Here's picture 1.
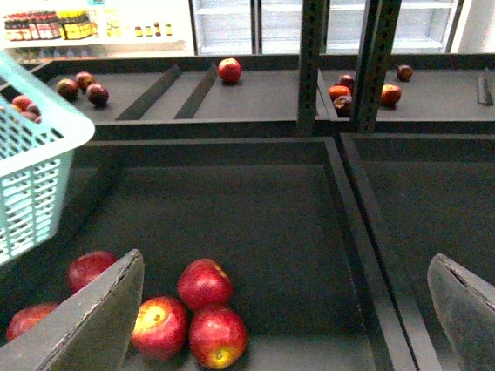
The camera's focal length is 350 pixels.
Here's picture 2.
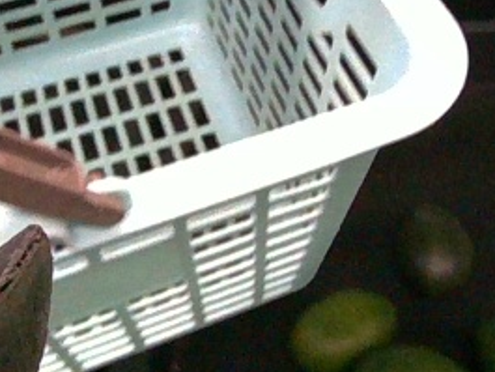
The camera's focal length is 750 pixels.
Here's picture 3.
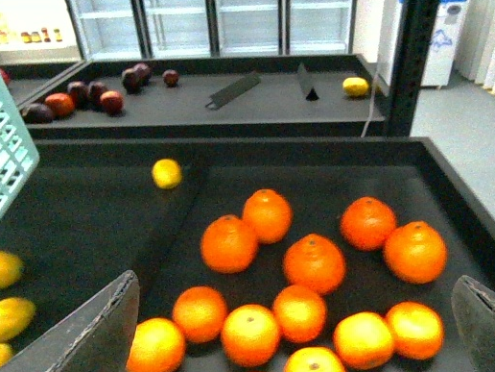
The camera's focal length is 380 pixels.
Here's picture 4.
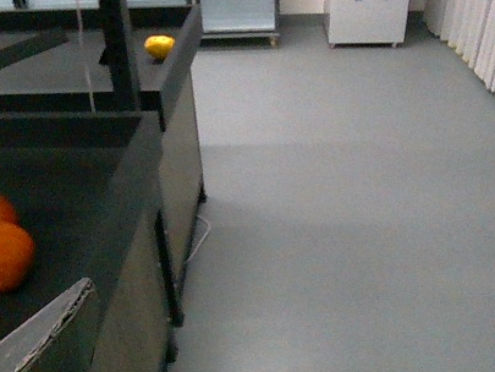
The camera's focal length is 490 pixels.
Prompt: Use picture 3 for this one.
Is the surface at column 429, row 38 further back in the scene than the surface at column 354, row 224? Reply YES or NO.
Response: YES

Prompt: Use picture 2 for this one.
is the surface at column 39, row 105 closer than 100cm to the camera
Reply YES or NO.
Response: YES

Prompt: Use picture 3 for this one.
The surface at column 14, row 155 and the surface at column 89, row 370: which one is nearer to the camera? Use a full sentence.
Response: Of the surface at column 14, row 155 and the surface at column 89, row 370, the one in front from the camera's view is the surface at column 89, row 370.

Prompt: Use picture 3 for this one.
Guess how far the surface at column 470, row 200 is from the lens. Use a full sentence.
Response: The range from the camera to the surface at column 470, row 200 is 71cm.

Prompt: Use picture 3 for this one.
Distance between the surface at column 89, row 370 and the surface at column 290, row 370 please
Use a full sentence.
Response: Taking depth into account, the surface at column 89, row 370 and the surface at column 290, row 370 are 43cm apart.

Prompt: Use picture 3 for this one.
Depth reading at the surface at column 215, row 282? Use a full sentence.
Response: From the lens, the surface at column 215, row 282 is about 66cm away.

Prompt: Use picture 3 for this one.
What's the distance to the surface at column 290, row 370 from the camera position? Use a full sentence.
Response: The camera sees the surface at column 290, row 370 at a depth of 45cm.

